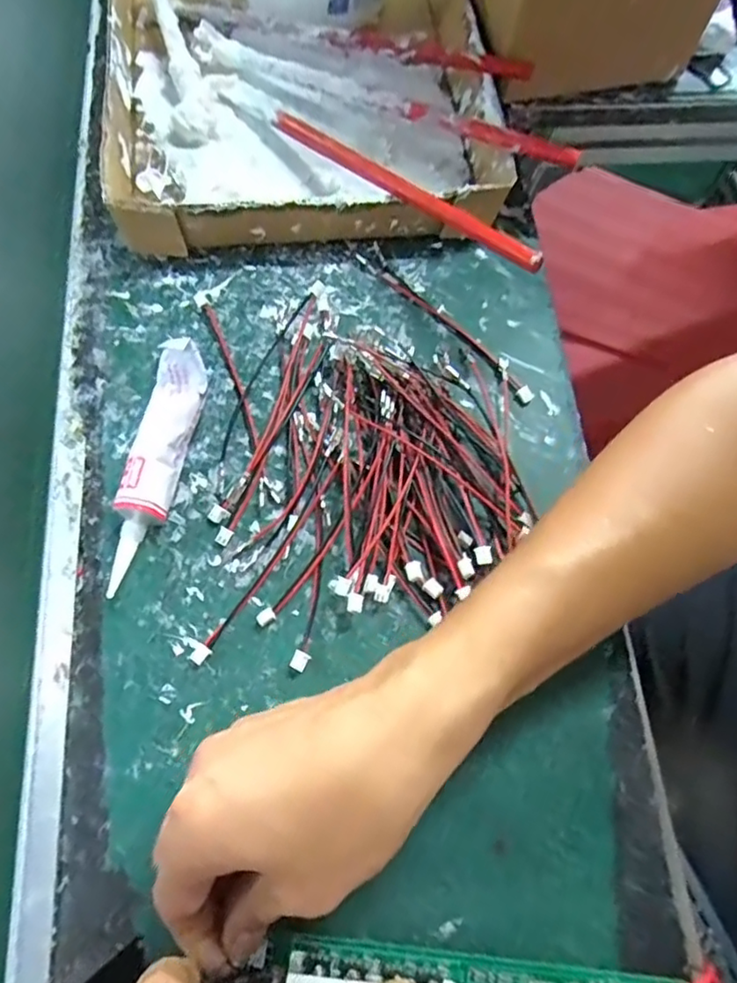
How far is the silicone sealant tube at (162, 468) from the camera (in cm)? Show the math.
Opposite edges: (192, 340), (111, 598)
Real size ≈ 13.7 cm
Size in the image = √((192 − 111)² + (598 − 340)²) = 270 px
Focal length ≈ 600 px
Distance from the camera = focal length × real size / size in the image = 600 × 13.7 / 270 = 30.4 cm
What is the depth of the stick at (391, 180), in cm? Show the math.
Opposite edges: (275, 117), (542, 266)
Real size ≈ 17.4 cm
Size in the image = √((542 − 275)² + (266 − 117)²) = 306 px
Distance from the camera = focal length × real size / size in the image = 600 × 17.4 / 306 = 34.1 cm
